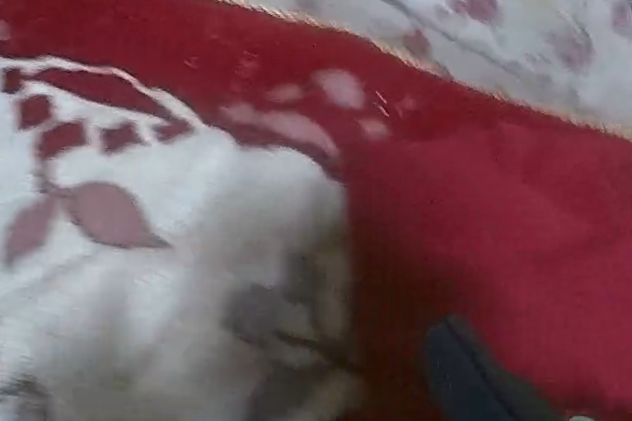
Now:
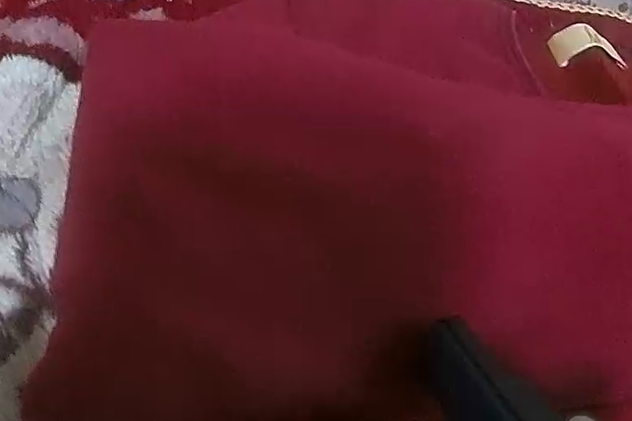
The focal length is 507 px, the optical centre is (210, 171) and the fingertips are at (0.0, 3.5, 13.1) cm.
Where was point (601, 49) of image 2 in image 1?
out of view
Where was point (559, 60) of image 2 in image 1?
out of view
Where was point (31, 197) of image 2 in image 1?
[317, 275]
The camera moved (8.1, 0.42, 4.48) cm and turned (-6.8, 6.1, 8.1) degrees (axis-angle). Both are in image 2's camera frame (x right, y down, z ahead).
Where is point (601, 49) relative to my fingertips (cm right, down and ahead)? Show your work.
Match in image 1: out of view, so can't triangulate
Estimated depth ≈ 19.1 cm
Right of the camera ≈ 19.4 cm
Down from the camera ≈ -6.0 cm
Offset = (right, down, depth) - fingertips = (19.4, -6.0, 19.1) - (0.0, 3.5, 13.1) = (19.4, -9.5, 6.0) cm
Between the fingers? no
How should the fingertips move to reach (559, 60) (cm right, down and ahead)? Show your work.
Match in image 1: out of view, so can't triangulate
Estimated depth ≈ 19.9 cm
Right of the camera ≈ 17.0 cm
Down from the camera ≈ -5.4 cm
Offset = (right, down, depth) - fingertips = (17.0, -5.4, 19.9) - (0.0, 3.5, 13.1) = (17.0, -8.9, 6.8) cm
Between the fingers? no
